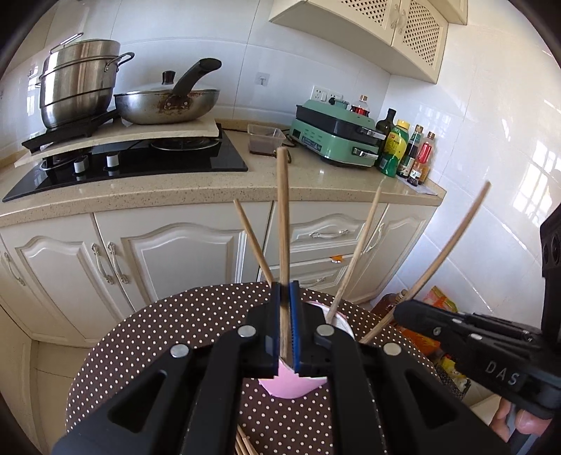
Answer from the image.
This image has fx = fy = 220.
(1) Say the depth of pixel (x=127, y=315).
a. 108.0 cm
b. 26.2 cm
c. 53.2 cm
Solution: c
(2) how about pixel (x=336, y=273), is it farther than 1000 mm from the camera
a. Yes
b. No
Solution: b
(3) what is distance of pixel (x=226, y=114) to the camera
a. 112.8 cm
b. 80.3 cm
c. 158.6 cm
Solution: b
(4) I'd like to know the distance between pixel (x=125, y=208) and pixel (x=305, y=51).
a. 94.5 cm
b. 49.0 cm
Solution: a
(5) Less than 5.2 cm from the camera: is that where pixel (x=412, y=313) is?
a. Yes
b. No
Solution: b
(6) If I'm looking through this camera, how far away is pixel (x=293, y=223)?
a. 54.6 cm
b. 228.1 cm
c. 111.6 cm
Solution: a
